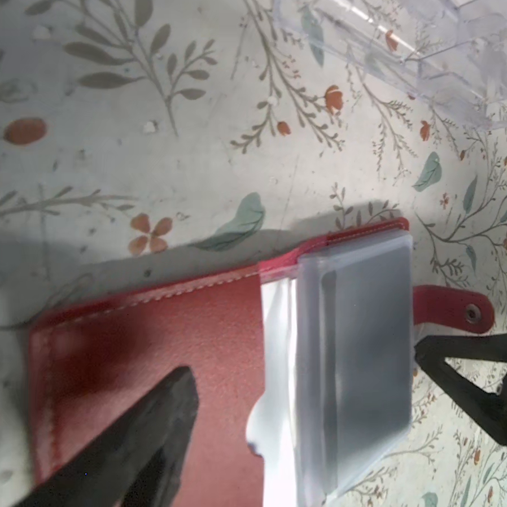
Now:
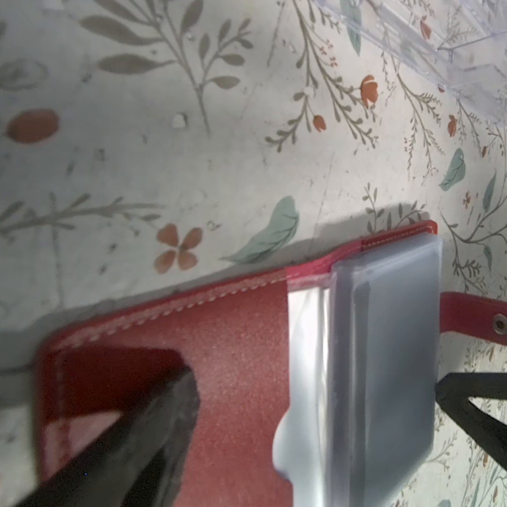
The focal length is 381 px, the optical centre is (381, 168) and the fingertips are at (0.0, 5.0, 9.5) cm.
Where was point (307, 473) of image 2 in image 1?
[279, 448]
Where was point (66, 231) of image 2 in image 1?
[52, 216]
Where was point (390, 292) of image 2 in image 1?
[358, 281]
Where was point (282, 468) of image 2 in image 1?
[254, 444]
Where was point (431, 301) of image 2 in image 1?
[402, 291]
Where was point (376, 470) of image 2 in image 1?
[349, 444]
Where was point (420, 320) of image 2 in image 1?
[390, 307]
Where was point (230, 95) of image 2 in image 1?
[196, 104]
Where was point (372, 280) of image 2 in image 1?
[339, 269]
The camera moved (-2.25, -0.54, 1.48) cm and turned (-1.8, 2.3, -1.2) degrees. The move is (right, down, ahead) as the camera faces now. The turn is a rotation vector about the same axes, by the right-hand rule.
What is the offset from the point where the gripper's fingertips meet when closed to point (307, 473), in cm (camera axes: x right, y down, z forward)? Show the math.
Same point in image 1: (279, 448)
Lens distortion: small
With the camera's turn undone = (279, 448) rotated by (1.8, -2.3, 1.2) degrees = (259, 431)
Parallax in x = 259 - 307 = -48 px
Pixels from centre = 259 - 381 = -122 px
Depth = (focal length · move right - pixels from centre · move ahead) / parallax = (381 · (-2.25) - (-122) · 1.48) / (-48) = (-857.25 - (-180.56)) / (-48) = -676.69 / (-48) = 14.1 cm
Right of the camera ≈ -2.7 cm
Down from the camera ≈ 10.6 cm
Offset = (right, down, depth) - fingertips = (-2.7, 10.6, 14.1) - (0.0, 5.0, 9.5) = (-2.7, 5.6, 4.6) cm
Between the fingers? no
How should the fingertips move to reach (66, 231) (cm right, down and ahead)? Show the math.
Same point in image 1: (52, 216)
Lens distortion: small
With the camera's turn undone = (52, 216) rotated by (1.8, -2.3, 1.2) degrees = (25, 198)
Parallax in x = 25 - 66 = -41 px
Pixels from centre = 25 - 381 = -356 px
Depth = (focal length · move right - pixels from centre · move ahead) / parallax = (381 · (-2.25) - (-356) · 1.48) / (-41) = (-857.25 - (-526.88)) / (-41) = -330.37 / (-41) = 8.1 cm
Right of the camera = (x - centre x) · depth / focal length = (66 - 381) · 8.1 / 381 = -6.7 cm
Down from the camera = (y - centre y) · depth / focal length = (231 - 168) · 8.1 / 381 = 1.3 cm
Offset = (right, down, depth) - fingertips = (-6.7, 1.3, 8.1) - (0.0, 5.0, 9.5) = (-6.7, -3.7, -1.4) cm
Between the fingers? no
